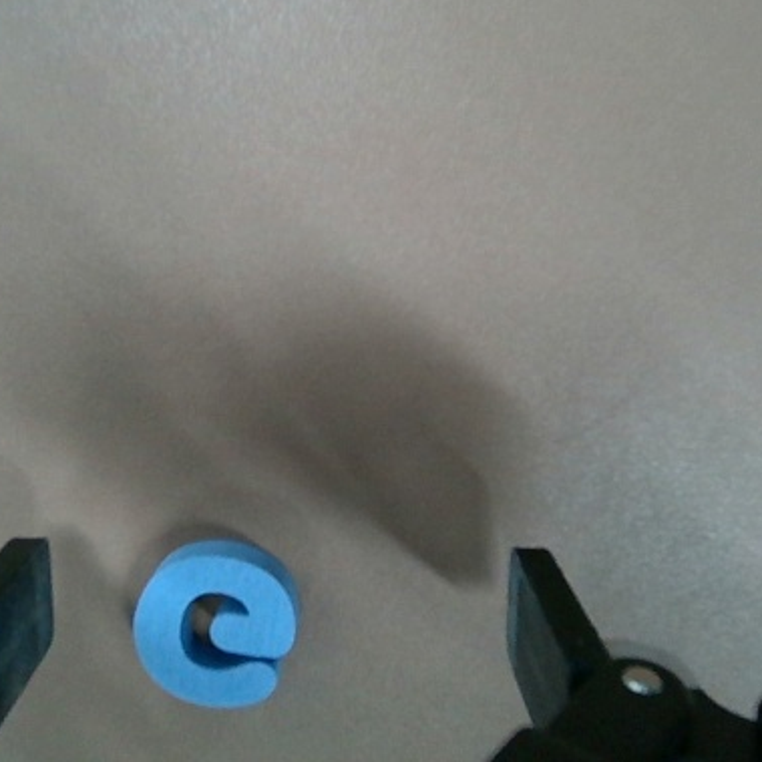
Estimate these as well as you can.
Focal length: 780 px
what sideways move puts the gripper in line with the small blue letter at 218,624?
left by 1.2 centimetres
